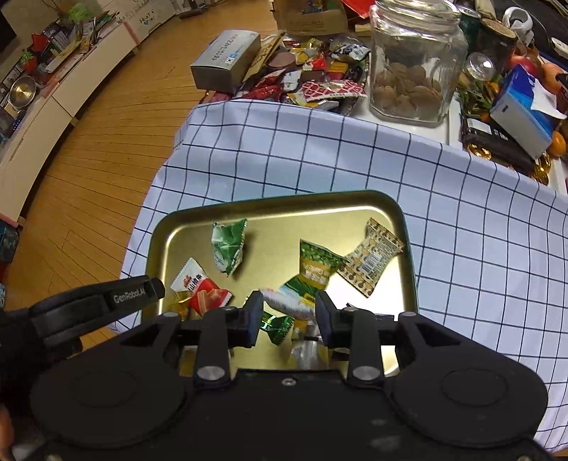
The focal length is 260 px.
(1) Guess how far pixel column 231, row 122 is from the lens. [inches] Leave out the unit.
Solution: 12.8
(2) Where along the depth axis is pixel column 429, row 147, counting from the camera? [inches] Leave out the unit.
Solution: 10.7
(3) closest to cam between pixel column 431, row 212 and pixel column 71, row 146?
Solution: pixel column 431, row 212
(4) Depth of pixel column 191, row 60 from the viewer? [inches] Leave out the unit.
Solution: 43.3
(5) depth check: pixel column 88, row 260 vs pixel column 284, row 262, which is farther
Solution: pixel column 88, row 260
